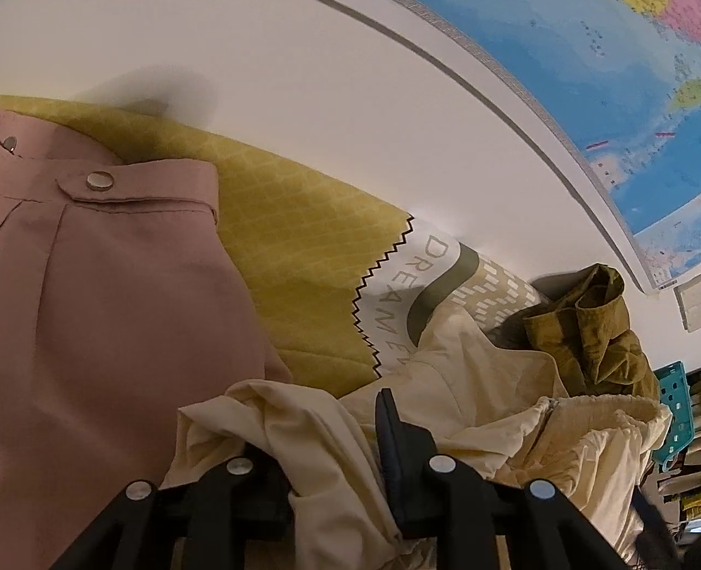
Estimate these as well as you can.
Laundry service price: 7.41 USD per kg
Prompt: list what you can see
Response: A pink garment, cream clothing, an olive garment, a yellow-green cover with a printed end, a map, a teal basket and a black gripper.

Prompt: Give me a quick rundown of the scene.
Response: A black gripper is at the bottom of the view, with cream fabric bunched up around its fingers. Several garments are lying on a bed-like surface with a yellow-green quilted cover. Behind it is a pale wall with part of a colorful map on it.

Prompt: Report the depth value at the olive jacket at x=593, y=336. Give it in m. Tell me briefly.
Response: Close to 0.246 m.

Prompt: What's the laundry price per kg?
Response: 7.41 USD per kg

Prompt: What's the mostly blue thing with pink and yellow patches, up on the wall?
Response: It looks like a map.

